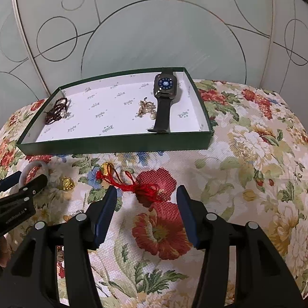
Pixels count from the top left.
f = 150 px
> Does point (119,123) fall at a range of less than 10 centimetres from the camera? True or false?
false
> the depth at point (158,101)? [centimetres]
It's 24.2 centimetres away.
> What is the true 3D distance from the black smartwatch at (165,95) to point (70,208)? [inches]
It comes to 8.8 inches.
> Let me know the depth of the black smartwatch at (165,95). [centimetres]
Close to 23.3 centimetres.
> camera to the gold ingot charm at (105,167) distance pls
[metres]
The camera is 0.177 metres from the gold ingot charm at (105,167).
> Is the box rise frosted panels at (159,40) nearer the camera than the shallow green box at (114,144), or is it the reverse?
The shallow green box is nearer.
